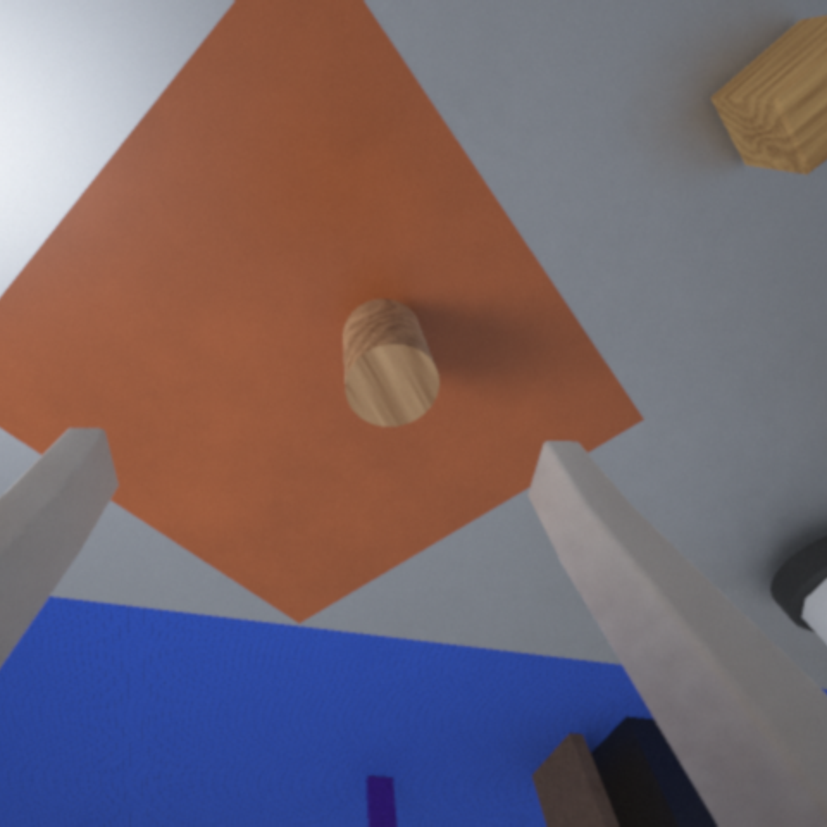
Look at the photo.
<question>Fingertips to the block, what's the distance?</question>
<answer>~21.0 cm</answer>
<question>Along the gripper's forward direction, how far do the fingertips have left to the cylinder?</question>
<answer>~8.8 cm</answer>
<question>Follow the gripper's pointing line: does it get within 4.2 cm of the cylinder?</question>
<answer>yes</answer>
